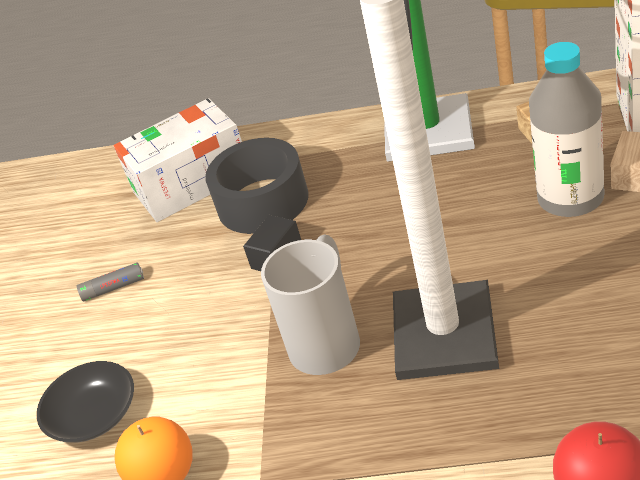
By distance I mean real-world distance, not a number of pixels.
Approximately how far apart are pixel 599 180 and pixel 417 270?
234 millimetres

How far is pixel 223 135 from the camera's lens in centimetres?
108.2

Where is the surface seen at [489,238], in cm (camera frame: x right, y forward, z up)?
(16.1, 96.8, 0.1)

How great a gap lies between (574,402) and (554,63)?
28.9 centimetres

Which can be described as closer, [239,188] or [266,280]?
[266,280]

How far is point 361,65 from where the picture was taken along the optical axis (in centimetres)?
266.8

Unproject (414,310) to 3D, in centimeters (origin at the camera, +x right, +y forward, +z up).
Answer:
(8.3, 89.8, -6.2)

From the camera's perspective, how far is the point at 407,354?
0.86 meters

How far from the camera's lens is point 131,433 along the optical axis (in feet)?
2.65

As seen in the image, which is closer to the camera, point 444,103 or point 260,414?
point 260,414

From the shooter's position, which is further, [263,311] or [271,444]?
[263,311]

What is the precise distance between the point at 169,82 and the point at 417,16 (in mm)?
1888

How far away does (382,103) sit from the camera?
0.72 metres

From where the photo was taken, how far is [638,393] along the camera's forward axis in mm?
802

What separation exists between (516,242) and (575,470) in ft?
0.98

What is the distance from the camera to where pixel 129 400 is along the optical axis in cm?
88.5

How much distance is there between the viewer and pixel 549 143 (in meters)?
0.92

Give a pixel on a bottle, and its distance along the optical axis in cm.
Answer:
(567, 135), 90.3 cm
